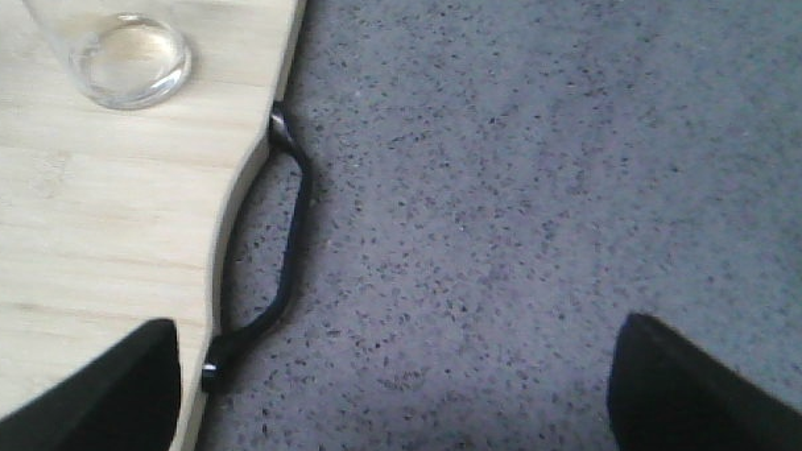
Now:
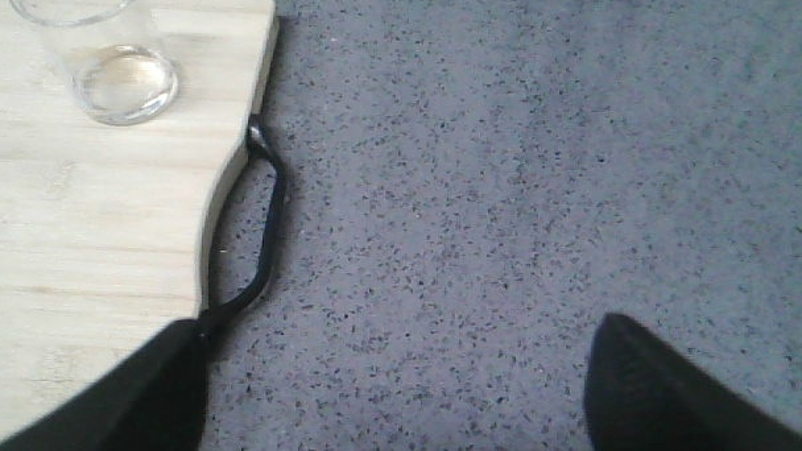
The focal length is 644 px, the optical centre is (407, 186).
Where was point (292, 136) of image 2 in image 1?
[319, 127]
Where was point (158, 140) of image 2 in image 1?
[168, 128]
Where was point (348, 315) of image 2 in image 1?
[380, 345]
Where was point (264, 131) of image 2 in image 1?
[288, 120]
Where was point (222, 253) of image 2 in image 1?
[237, 265]
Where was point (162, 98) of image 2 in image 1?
[174, 77]
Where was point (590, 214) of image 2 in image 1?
[661, 235]
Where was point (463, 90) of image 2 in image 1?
[517, 78]
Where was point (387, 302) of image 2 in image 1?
[424, 330]
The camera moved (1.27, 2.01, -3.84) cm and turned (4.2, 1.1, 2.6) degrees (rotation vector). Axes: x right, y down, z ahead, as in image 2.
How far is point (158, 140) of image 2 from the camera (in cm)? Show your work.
In image 1: (168, 128)
Lens distortion: small
Without the rotation = (168, 128) rotated by (-4.2, -1.1, -2.6) degrees = (153, 186)
Disparity in y = 186 - 140 = 46 px
Pixels from centre = 186 - 186 = 0 px
Depth = (focal length * move down - pixels from centre * move ahead) / disparity = (644 * 2.01 - 0 * (-3.84)) / 46 = (1294.44 - 0) / 46 = 1294.44 / 46 = 28.1 cm
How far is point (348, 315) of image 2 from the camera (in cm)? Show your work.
In image 1: (380, 345)
Lens distortion: small
Without the rotation = (380, 345) rotated by (-4.2, -1.1, -2.6) degrees = (375, 398)
Disparity in y = 398 - 315 = 83 px
Pixels from centre = 398 - 186 = 212 px
Depth = (focal length * move down - pixels from centre * move ahead) / disparity = (644 * 2.01 - 212 * (-3.84)) / 83 = (1294.44 - (-814.08)) / 83 = 2108.52 / 83 = 25.4 cm
